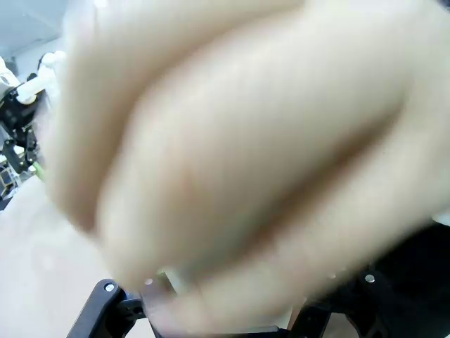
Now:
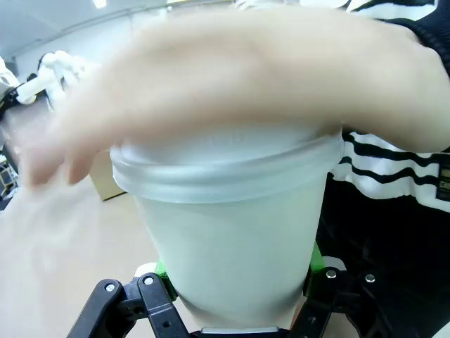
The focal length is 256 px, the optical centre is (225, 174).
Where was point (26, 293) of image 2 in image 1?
[25, 292]
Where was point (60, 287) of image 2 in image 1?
[58, 287]
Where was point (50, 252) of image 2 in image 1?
[49, 252]
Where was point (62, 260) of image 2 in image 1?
[60, 260]
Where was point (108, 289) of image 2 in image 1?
[108, 289]
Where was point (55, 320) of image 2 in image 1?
[54, 319]
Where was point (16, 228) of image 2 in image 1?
[15, 228]
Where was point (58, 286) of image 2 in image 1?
[57, 285]
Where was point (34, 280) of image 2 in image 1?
[32, 280]
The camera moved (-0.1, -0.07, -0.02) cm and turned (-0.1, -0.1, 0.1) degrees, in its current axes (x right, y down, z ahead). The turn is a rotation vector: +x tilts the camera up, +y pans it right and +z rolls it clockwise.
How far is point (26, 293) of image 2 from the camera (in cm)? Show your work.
Match in image 1: (25, 292)
Lens distortion: too large to triangulate
Depth ≈ 25.3 cm
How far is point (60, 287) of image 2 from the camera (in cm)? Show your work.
Match in image 1: (58, 287)
Lens distortion: too large to triangulate
Depth ≈ 26.4 cm
